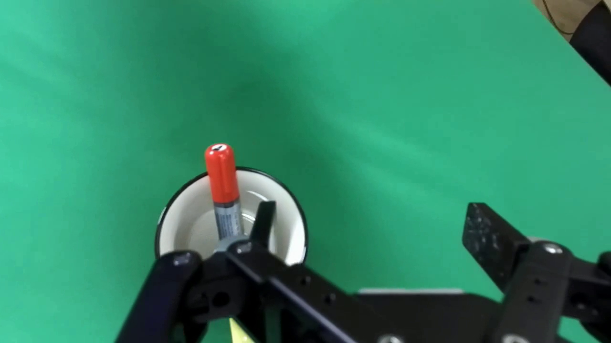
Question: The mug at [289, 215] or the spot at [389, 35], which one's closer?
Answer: The mug at [289, 215].

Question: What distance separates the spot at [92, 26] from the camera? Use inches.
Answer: Roughly 13.3 in.

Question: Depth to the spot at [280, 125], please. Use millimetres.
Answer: Roughly 351 mm.

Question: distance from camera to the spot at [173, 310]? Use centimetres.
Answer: Roughly 8.6 cm.

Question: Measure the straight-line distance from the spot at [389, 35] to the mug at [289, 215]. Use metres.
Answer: Roughly 0.298 m.

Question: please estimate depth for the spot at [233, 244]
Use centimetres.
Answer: Roughly 11.7 cm.

